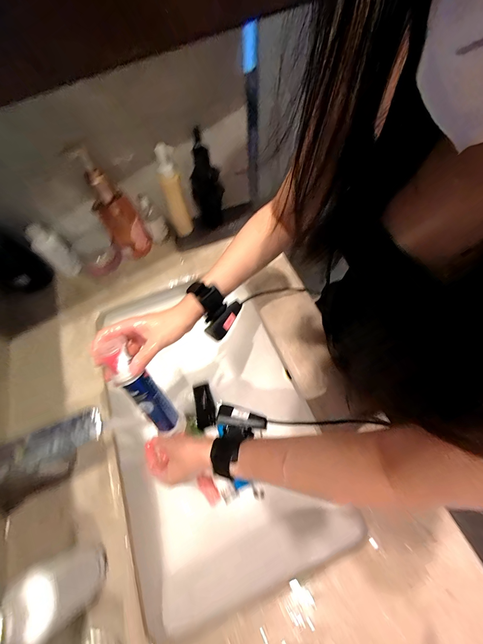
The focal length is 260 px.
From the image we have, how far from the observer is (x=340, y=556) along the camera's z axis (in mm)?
361

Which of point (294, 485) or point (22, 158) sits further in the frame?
point (22, 158)

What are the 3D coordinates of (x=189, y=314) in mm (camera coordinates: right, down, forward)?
(-72, -11, 359)

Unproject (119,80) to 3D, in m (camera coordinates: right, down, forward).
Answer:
(-0.156, -0.310, 0.331)

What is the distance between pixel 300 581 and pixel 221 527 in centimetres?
18.6

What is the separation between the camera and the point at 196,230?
0.62 meters

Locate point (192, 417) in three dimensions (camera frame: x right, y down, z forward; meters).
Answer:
(-0.114, 0.221, 0.599)

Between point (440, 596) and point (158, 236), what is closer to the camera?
point (440, 596)

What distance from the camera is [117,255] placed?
0.56 metres

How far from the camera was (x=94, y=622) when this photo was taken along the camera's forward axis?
316mm

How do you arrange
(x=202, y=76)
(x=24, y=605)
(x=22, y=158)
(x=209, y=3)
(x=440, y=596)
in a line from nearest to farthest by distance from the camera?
(x=24, y=605) < (x=209, y=3) < (x=440, y=596) < (x=202, y=76) < (x=22, y=158)

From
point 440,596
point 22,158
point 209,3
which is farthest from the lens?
point 22,158

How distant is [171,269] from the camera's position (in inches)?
22.58

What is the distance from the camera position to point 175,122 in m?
0.45

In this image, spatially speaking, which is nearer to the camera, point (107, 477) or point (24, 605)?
point (24, 605)

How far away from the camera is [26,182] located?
1.700ft

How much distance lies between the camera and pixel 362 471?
24.2cm

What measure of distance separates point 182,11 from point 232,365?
0.56 m

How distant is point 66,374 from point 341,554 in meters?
0.54

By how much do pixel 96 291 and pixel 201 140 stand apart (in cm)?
37.8

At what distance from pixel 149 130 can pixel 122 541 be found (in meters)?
0.66

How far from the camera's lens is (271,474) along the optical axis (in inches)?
10.82

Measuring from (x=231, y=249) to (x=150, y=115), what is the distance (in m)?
0.26
